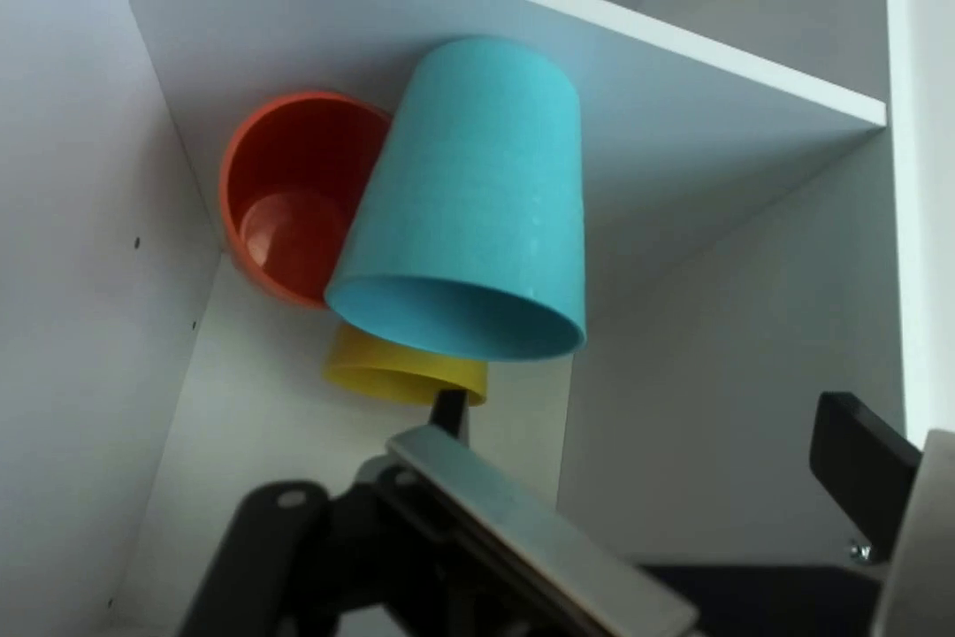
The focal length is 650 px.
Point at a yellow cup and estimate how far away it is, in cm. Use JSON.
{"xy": [403, 364], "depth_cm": 27.1}
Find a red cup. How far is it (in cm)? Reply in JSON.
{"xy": [293, 208], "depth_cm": 28.7}
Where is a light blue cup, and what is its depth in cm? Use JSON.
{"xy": [483, 195], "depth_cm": 17.3}
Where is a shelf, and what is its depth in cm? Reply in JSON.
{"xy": [713, 66], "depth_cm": 20.0}
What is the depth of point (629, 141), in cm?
24.2
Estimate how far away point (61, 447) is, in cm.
22.7
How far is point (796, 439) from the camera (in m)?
0.225
